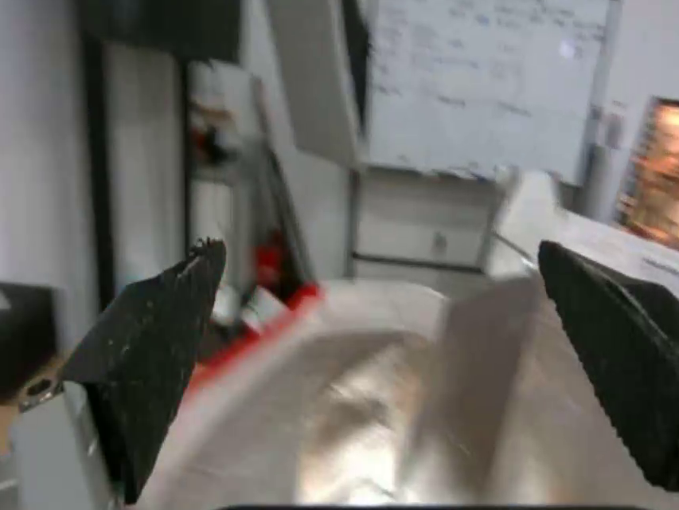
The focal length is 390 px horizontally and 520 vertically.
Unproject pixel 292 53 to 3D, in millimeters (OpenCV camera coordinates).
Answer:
(-201, -650, 1679)

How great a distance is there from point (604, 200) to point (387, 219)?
1.670 meters

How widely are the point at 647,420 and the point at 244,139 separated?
2803 millimetres

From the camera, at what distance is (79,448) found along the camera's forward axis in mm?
65

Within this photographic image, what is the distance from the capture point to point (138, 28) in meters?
0.634

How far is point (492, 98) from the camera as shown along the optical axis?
2.740 m

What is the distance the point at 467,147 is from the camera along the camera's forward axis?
2.805 metres

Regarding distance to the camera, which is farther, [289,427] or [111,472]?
[289,427]

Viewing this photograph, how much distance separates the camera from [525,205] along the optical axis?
240.7cm

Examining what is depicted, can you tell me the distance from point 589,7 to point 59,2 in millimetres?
3085

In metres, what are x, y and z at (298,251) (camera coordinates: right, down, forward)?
(-0.306, -0.022, 2.988)

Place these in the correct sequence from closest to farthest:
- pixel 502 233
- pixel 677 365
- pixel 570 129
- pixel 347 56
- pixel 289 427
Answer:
pixel 677 365, pixel 289 427, pixel 347 56, pixel 502 233, pixel 570 129

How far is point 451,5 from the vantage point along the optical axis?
2.554 m

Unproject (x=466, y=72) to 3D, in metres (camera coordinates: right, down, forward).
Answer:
(0.888, -0.957, 2.679)

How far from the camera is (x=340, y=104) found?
158.1 centimetres

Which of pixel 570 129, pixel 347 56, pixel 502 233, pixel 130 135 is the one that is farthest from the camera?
pixel 570 129

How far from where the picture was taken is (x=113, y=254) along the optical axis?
0.819 metres

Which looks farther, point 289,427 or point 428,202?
point 428,202

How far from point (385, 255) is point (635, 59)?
216.5cm

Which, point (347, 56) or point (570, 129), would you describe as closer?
point (347, 56)

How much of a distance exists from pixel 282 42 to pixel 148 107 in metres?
0.707

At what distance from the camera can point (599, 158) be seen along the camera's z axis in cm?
290.1

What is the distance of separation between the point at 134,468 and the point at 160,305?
2.6cm
